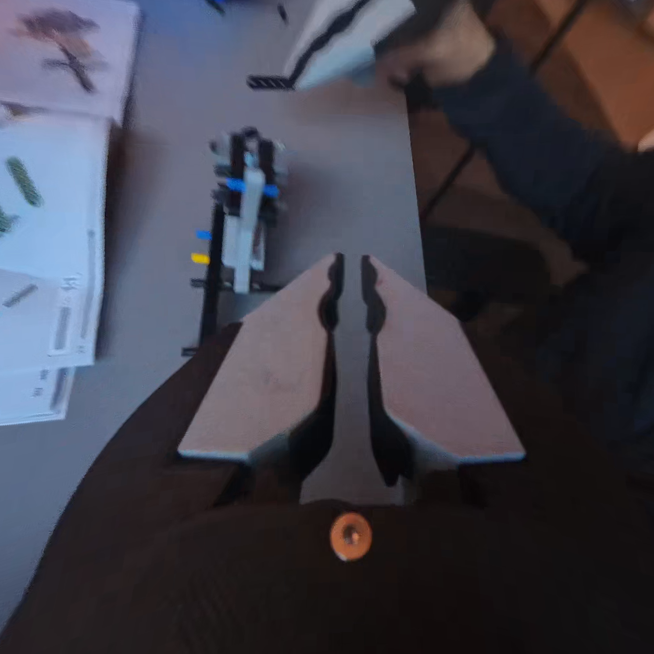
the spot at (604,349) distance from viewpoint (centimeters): 24.2
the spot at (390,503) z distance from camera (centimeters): 20.2
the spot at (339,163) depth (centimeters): 30.9
